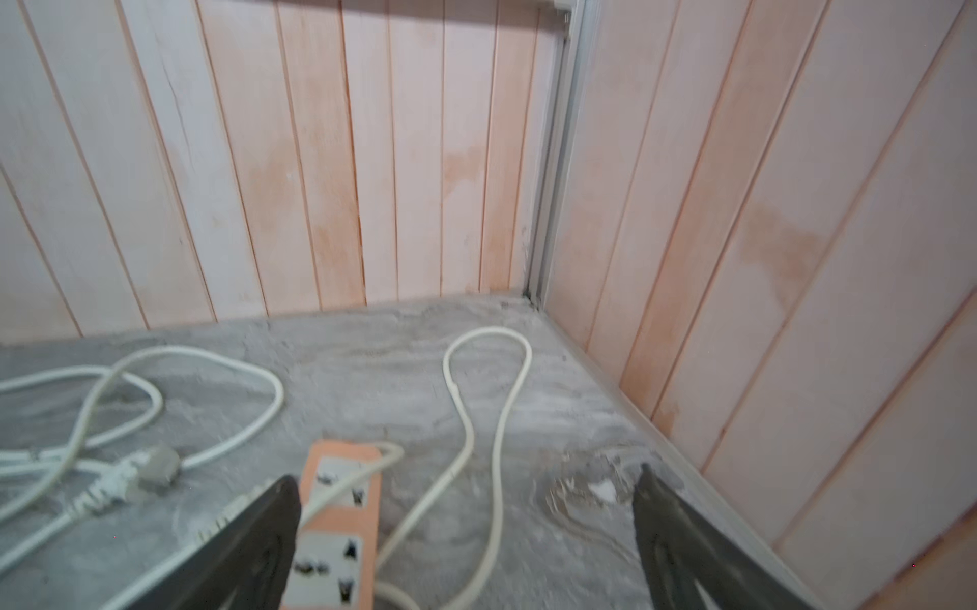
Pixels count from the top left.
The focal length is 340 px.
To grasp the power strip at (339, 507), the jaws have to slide left.
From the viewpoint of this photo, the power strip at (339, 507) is 8 in away.
